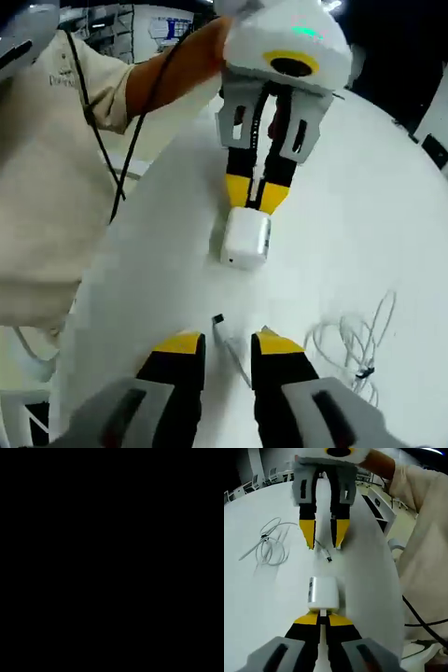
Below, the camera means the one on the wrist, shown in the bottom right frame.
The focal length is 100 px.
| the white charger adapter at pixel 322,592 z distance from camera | 10.7 centimetres |
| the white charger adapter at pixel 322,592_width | 3.3 centimetres |
